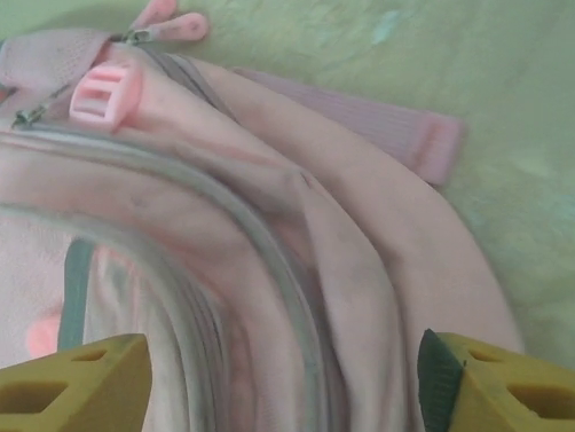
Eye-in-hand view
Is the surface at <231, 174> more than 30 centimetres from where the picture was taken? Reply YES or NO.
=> NO
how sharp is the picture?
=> a bit soft and hazy
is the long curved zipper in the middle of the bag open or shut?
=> it looks shut along the part that's in view.
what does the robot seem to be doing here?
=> it seems to be reaching toward a pink bag with its gripper open, maybe to grab or handle it.
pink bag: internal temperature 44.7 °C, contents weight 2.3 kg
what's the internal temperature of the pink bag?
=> the pink bag's internal temperature is 44.7 °C.
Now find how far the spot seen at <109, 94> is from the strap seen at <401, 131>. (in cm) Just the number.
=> 12.3
